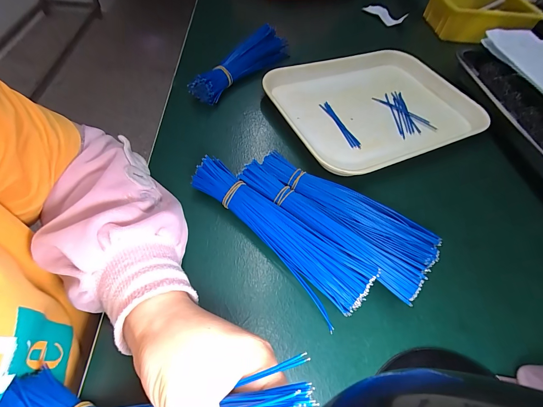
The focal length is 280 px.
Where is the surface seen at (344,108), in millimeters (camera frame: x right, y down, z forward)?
(112, -145, 424)

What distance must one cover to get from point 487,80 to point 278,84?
1.050ft

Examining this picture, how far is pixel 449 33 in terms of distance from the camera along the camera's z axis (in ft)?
1.877

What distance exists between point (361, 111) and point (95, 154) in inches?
13.74

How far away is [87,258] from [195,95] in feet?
0.959

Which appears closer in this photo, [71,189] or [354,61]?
[71,189]

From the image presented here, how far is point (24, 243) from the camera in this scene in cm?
20.5

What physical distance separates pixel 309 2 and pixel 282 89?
292 millimetres

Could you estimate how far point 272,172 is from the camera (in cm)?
30.8

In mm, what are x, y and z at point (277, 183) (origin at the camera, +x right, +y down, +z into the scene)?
(7, -21, 298)

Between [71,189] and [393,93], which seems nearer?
[71,189]

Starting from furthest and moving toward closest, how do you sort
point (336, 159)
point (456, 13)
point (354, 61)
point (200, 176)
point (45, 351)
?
point (456, 13)
point (354, 61)
point (336, 159)
point (200, 176)
point (45, 351)

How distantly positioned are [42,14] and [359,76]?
2.682 m

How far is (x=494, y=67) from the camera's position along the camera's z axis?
41.0 cm

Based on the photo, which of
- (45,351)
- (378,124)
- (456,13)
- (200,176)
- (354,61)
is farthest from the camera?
(456,13)

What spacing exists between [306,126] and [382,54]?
0.663 ft

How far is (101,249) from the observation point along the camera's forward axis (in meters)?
0.189

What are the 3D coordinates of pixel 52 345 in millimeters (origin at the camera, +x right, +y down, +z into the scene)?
(-176, 114, 223)

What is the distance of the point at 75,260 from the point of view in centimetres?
18.6

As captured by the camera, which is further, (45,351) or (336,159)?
(336,159)

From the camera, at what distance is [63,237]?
18.2 centimetres

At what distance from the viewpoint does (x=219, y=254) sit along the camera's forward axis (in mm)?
274

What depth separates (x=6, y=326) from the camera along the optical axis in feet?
0.508
